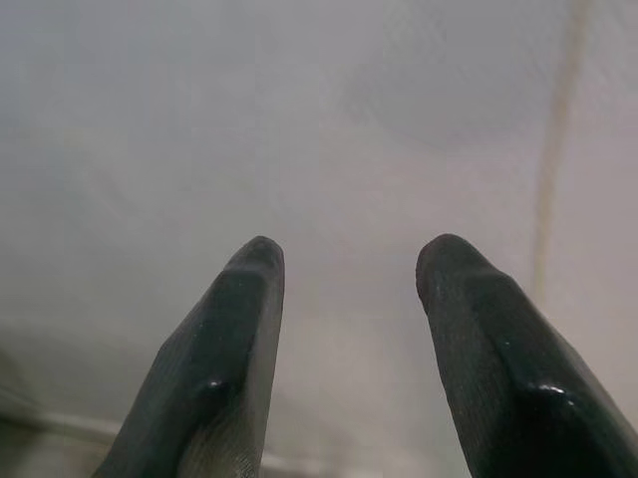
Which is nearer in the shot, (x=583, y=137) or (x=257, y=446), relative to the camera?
(x=257, y=446)

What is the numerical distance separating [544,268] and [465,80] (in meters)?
0.136

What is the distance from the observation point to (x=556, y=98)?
0.617ft

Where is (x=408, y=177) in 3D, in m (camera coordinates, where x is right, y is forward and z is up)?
(0.052, 0.235, 0.034)

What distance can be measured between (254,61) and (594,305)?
10.27 inches

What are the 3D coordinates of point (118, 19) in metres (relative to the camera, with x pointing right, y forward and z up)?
(-0.105, 0.212, 0.114)

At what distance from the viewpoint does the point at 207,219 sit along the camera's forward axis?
0.301 metres

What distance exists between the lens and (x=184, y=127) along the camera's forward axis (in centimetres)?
25.0

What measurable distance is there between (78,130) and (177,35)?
116 mm

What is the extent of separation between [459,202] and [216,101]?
0.499ft

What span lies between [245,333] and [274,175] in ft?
0.669

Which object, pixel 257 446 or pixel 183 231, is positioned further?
pixel 183 231

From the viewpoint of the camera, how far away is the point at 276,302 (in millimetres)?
81

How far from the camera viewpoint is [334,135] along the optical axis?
0.228m

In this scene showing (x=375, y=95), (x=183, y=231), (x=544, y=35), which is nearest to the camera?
(x=544, y=35)

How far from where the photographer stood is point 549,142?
0.666ft

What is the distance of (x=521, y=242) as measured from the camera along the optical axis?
247 mm

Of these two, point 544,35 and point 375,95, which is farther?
point 375,95

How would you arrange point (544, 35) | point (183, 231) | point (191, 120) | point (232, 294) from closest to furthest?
point (232, 294)
point (544, 35)
point (191, 120)
point (183, 231)

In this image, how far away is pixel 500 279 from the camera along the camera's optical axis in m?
0.073

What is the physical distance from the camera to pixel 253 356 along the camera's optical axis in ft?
0.199

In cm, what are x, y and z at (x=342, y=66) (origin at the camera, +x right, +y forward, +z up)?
(1.2, 20.1, 8.5)

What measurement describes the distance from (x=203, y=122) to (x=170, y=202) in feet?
0.267
